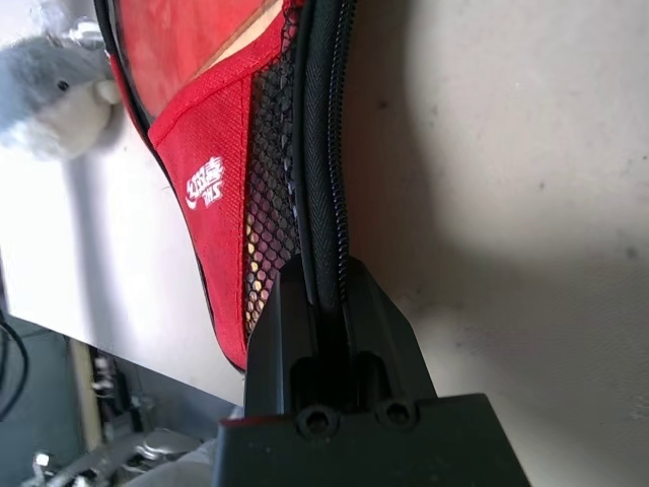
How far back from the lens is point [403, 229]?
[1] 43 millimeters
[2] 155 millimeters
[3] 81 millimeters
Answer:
[2]
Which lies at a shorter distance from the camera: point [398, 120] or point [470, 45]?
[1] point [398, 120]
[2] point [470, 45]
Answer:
[2]
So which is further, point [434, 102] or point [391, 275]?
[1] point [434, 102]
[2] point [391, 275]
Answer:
[2]
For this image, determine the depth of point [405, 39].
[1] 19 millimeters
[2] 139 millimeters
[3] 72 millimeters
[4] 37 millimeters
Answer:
[2]
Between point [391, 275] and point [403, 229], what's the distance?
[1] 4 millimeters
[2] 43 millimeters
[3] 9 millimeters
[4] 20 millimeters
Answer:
[4]
